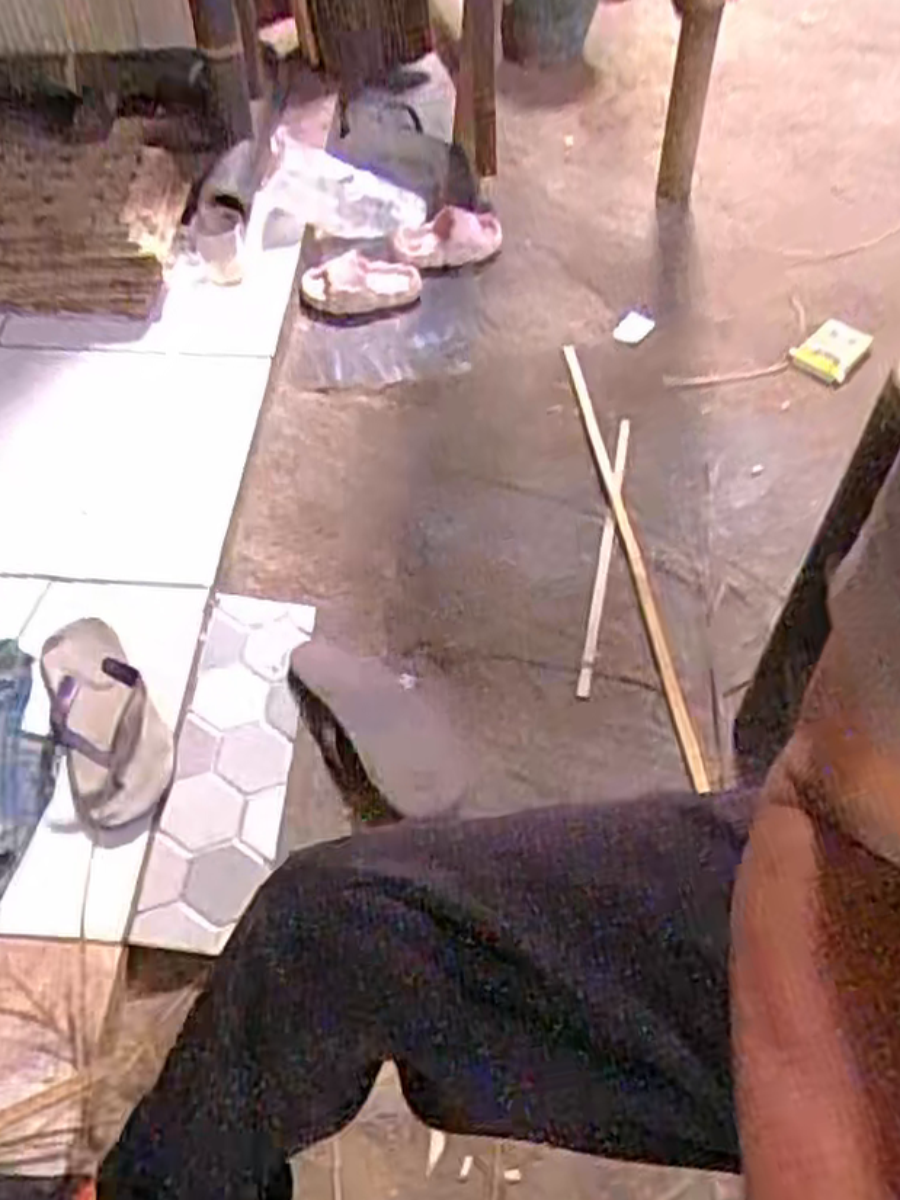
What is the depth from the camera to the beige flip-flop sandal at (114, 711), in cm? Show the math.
Edge pixels: (76, 620), (135, 822)
Real span across the view: about 21.7 cm
Apparent span = sqrt((135 - 76)^2 + (822 - 620)^2) = 210 px
Focal length: about 990 px
Distance from the camera = focal length * real span / apparent span = 990 * 21.7 / 210 = 102.3 cm
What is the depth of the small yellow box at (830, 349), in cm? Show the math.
Edge pixels: (790, 348), (847, 380)
Real span across the view: about 9.3 cm
Apparent span = sqrt((847 - 790)^2 + (380 - 348)^2) = 65 px
Distance from the camera = focal length * real span / apparent span = 990 * 9.3 / 65 = 141.6 cm
